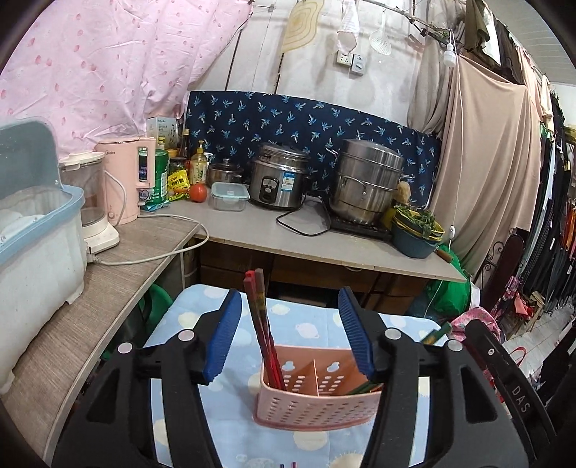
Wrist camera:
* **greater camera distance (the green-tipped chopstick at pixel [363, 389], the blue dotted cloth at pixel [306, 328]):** the blue dotted cloth
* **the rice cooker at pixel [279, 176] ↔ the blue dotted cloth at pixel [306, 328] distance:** 61 cm
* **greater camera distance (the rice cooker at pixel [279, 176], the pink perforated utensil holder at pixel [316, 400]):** the rice cooker
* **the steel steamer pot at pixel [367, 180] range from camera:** 78 cm
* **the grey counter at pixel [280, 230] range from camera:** 77 cm
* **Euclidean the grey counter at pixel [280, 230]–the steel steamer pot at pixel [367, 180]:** 37 cm
